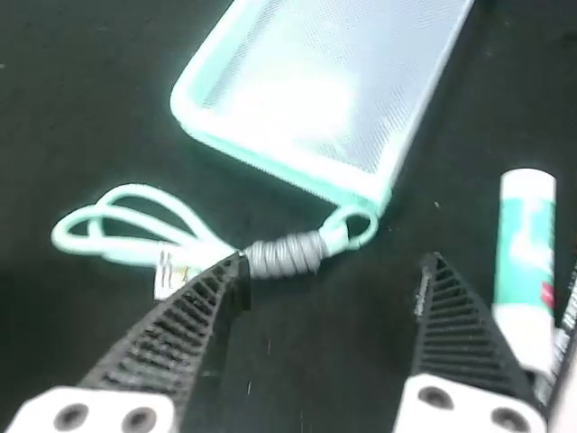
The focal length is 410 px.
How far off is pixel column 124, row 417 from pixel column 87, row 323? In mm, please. around 145 mm
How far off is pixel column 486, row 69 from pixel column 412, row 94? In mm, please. around 44 mm
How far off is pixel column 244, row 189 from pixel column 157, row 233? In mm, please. around 49 mm
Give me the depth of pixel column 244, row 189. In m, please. around 0.21 m
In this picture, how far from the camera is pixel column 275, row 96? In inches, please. around 9 in
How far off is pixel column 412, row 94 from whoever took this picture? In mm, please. around 214 mm
